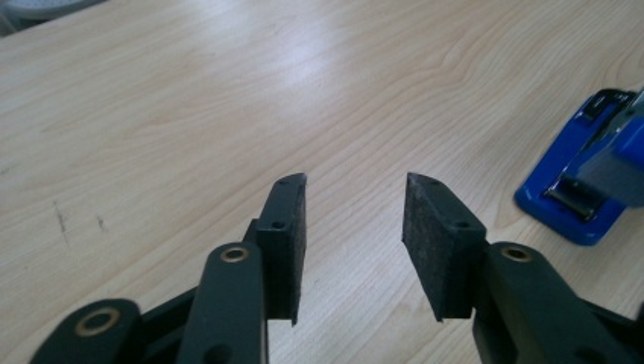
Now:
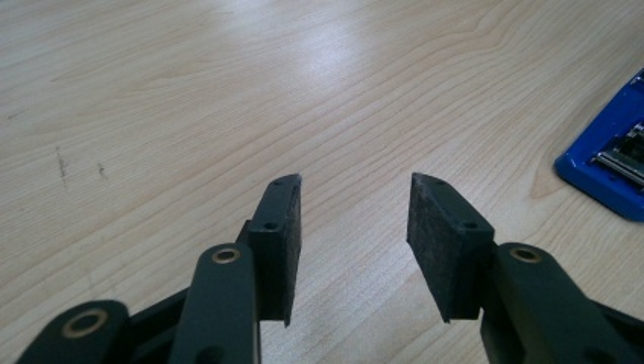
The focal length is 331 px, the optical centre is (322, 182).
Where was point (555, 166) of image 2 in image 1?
[515, 197]
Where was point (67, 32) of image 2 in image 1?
[52, 79]
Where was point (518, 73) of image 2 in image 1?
[481, 108]
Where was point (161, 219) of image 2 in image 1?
[164, 269]
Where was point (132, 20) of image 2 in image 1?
[116, 64]
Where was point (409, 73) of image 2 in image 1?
[383, 112]
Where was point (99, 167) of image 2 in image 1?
[98, 220]
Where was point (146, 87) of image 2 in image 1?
[136, 135]
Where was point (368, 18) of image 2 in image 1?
[343, 57]
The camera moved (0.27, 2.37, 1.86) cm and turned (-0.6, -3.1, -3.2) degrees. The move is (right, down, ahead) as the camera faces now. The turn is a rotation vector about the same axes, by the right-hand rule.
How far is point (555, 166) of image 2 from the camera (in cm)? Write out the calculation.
Same point in image 1: (515, 197)
Lens distortion: small
Corrected for the turn = (515, 197) rotated by (0.6, 3.1, 3.2) degrees = (539, 206)
Shift in y = 206 - 166 = 40 px
Pixels from centre = 206 - 182 = 24 px
Depth = (focal length · move down - pixels from centre · move ahead) / shift = (331 · 2.37 - 24 · 1.86) / 40 = (784.47 - 44.64) / 40 = 739.83 / 40 = 18.5 cm
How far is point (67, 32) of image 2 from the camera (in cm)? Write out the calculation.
Same point in image 1: (52, 79)
Lens distortion: small
Corrected for the turn = (52, 79) rotated by (0.6, 3.1, 3.2) degrees = (86, 66)
Shift in y = 66 - 32 = 34 px
Pixels from centre = 66 - 182 = -116 px
Depth = (focal length · move down - pixels from centre · move ahead) / shift = (331 · 2.37 - (-116) · 1.86) / 34 = (784.47 - (-215.76)) / 34 = 1000.23 / 34 = 29.4 cm
